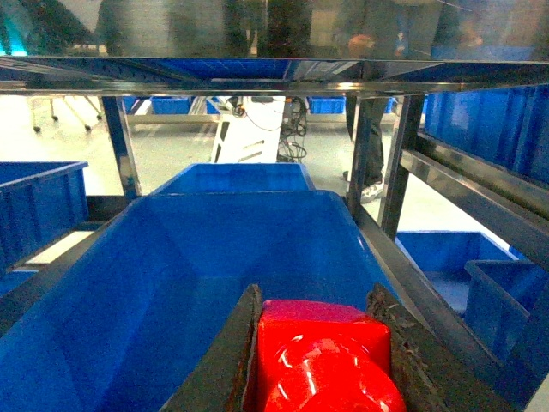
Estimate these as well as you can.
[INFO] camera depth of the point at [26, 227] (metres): 0.785
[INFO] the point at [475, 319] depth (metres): 0.722
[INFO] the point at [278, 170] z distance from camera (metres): 1.018
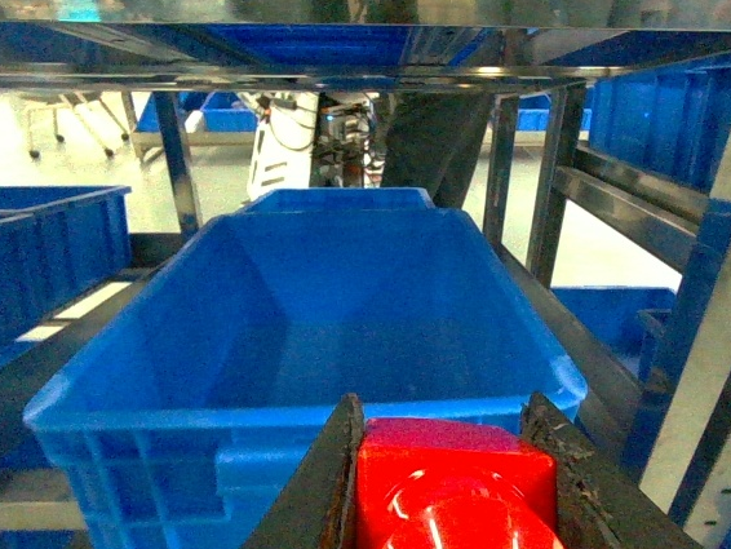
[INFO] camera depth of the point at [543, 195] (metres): 1.040
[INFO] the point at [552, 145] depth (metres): 0.998
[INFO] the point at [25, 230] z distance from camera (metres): 0.815
